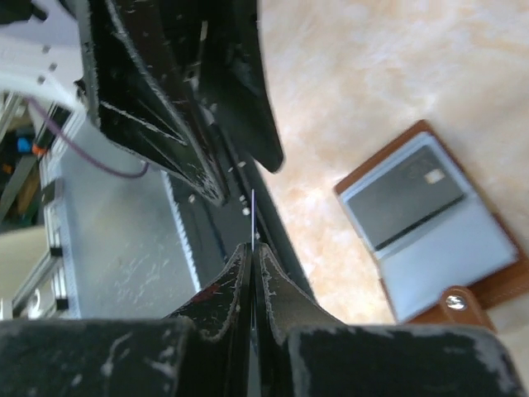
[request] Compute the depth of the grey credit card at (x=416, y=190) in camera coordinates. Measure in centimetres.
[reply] It's 29 cm away.
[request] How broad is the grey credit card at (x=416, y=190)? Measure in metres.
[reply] Somewhere near 0.05 m.
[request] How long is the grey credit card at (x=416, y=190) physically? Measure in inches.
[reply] Roughly 3 in.
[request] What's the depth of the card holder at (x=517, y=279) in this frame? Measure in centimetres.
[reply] I'd estimate 22 cm.
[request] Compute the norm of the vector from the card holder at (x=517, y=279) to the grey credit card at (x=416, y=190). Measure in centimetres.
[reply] About 10 cm apart.
